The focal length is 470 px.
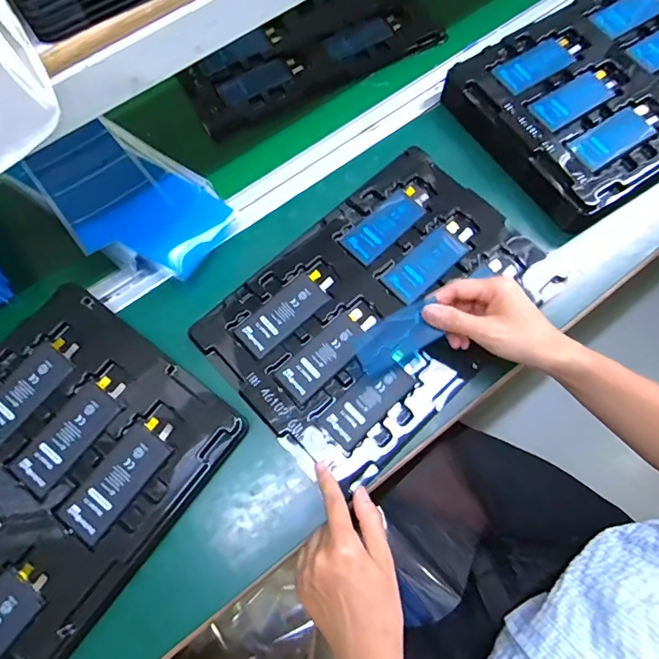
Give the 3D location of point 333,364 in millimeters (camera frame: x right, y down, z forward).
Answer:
(4, 34, 462)

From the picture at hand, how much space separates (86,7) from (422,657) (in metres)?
0.60

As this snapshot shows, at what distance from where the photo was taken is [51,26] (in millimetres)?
298

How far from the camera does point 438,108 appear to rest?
1.852 ft

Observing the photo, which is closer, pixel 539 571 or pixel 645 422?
pixel 645 422

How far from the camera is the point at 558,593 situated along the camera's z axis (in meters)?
0.36

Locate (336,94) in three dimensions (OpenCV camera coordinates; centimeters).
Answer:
(0.9, -29.7, 58.8)

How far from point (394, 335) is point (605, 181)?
26.5 cm

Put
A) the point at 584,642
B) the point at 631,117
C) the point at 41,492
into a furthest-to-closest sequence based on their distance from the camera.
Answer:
the point at 631,117 → the point at 41,492 → the point at 584,642

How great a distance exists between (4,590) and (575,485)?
0.60 meters

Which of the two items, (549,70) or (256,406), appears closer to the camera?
(256,406)

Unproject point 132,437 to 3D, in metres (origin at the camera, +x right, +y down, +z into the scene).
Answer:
(-0.174, 0.095, 0.410)

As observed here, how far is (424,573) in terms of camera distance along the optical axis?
40.8 centimetres

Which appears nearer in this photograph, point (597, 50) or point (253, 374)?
point (253, 374)

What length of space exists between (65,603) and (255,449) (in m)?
0.19

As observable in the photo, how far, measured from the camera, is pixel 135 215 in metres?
0.47

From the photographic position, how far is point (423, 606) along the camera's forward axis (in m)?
0.40

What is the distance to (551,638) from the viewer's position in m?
0.32

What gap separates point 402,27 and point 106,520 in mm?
651

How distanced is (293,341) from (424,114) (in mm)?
324

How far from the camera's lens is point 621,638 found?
0.956 ft

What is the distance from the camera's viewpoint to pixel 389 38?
59.1cm

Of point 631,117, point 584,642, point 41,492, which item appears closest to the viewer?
point 584,642
